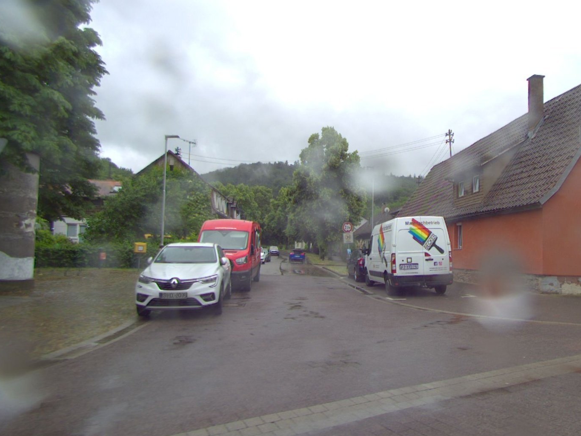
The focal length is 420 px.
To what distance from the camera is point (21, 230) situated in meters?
12.8

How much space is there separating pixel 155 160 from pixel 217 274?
3058 cm

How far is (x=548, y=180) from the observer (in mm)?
12957

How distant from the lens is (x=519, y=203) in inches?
540

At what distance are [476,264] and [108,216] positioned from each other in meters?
18.8

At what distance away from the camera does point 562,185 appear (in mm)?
12948

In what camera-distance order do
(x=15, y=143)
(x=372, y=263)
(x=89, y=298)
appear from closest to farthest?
(x=15, y=143), (x=89, y=298), (x=372, y=263)

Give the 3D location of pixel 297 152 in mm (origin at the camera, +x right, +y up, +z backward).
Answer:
(909, 7447, -49813)

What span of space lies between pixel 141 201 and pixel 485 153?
1800 cm

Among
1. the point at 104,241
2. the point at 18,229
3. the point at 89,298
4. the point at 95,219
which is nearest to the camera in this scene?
the point at 89,298

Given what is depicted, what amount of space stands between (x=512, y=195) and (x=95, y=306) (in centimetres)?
1348

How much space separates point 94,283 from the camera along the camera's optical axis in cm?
1414

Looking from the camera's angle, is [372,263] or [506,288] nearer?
[506,288]

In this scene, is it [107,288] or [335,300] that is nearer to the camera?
[335,300]

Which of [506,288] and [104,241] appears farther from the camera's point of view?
[104,241]

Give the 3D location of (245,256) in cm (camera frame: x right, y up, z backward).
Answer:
(-146, -122, -1417)

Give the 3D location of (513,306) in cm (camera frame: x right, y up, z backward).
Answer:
(562, -213, -1002)

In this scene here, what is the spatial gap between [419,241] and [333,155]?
32.6 m

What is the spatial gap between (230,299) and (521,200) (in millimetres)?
10015

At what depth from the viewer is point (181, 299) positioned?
8704mm

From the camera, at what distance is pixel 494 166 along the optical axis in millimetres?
17645

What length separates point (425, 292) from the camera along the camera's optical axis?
1302 centimetres

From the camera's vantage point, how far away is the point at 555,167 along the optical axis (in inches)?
520
